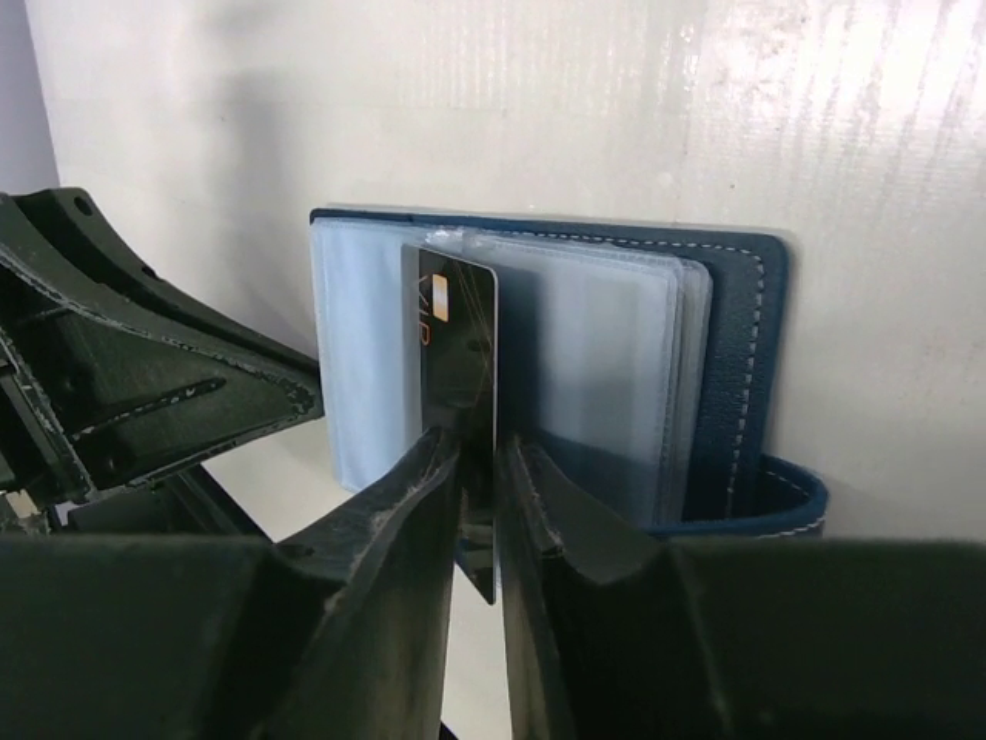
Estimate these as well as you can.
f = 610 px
Please tell me the depth of the dark credit card as seen from the camera. [cm]
About 15 cm
